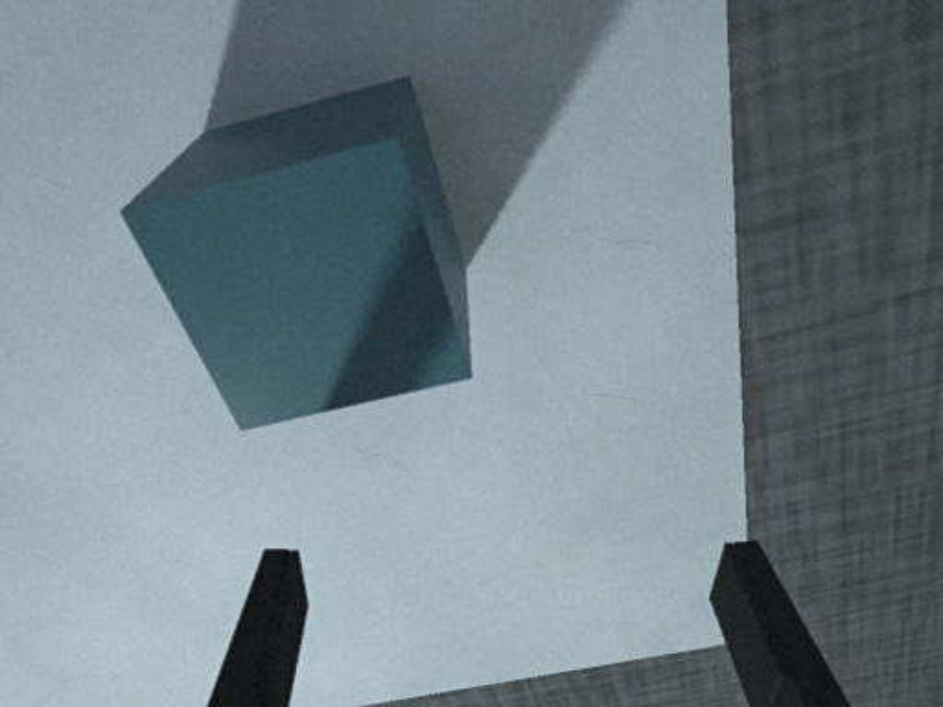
Q: Determine whether the gripper is lined up with the spot at x=531, y=159 to a tolerance of 3 cm.
A: no
Q: Are you pointing at the cube closely enough that the miss is under 3 cm?
A: no
Q: How much space is there between your fingertips and the spot at x=67, y=133? Give it in centimeters. Roughly is fine. Number only.
A: 11
Q: Say how far the tool tip is from the spot at x=756, y=129. Give it in centimeters. Roughly is fine. Number only.
A: 9
Q: What's the remaining forward stroke to the spot at x=531, y=159? Give it in centimeters. Roughly is fine. Number only.
A: 5
